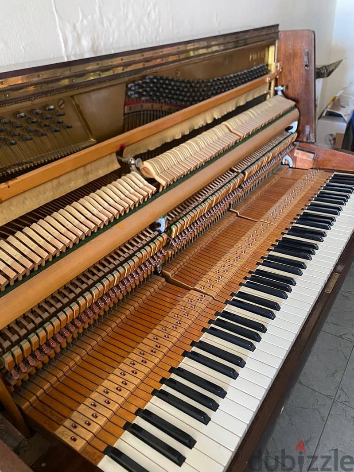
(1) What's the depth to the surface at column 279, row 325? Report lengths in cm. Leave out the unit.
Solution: 76.3
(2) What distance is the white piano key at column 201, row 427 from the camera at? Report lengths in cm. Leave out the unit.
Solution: 62.3
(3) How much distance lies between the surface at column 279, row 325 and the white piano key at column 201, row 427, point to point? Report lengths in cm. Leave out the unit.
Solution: 21.8
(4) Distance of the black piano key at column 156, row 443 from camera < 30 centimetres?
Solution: No.
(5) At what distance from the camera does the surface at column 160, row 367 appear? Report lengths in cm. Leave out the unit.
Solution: 69.5
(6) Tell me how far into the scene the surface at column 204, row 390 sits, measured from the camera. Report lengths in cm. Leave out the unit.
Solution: 66.7
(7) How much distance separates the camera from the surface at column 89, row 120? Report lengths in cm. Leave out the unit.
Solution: 76.0
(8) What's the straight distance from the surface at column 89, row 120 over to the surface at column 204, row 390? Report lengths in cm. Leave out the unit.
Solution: 44.1
